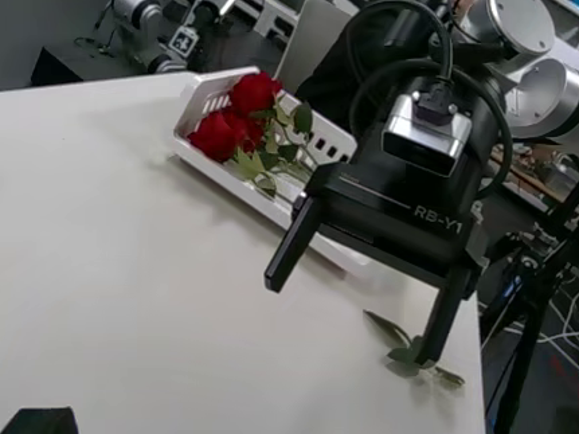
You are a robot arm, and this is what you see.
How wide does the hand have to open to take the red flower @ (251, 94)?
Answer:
About 86 mm.
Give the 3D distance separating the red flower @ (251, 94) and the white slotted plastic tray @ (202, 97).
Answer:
Roughly 88 mm in a straight line.
